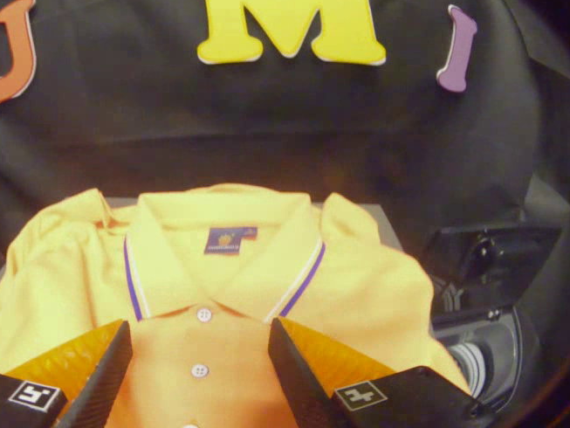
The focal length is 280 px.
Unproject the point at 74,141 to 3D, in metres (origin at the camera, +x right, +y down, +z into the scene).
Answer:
(-0.458, -0.197, 0.481)

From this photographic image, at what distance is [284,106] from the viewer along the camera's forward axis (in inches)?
20.58

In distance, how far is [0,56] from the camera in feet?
0.91

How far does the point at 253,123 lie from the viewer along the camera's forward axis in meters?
0.54

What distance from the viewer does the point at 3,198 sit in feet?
1.67

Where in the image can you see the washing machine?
(481, 334)

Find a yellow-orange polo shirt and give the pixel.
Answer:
[197, 290]

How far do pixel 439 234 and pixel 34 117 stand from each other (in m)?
1.20

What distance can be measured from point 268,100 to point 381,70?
0.26 metres

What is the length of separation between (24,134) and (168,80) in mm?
406

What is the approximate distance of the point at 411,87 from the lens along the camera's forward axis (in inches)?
20.74

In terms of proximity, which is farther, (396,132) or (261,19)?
(396,132)

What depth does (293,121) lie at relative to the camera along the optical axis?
0.55m

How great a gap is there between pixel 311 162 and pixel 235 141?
6.91 inches

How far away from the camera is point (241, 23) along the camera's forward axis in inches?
15.27

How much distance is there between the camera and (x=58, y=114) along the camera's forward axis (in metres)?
0.43

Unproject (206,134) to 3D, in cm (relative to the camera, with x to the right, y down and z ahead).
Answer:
(-15.3, -18.6, 53.7)

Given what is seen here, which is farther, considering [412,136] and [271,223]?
[412,136]
